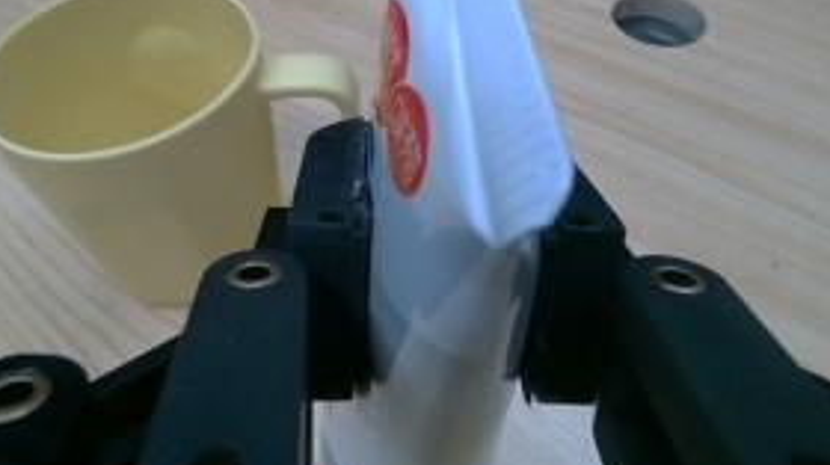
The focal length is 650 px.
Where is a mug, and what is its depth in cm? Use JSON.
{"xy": [128, 84], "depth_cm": 24.9}
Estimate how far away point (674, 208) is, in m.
0.269
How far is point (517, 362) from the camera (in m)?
0.083
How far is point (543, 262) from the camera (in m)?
0.077
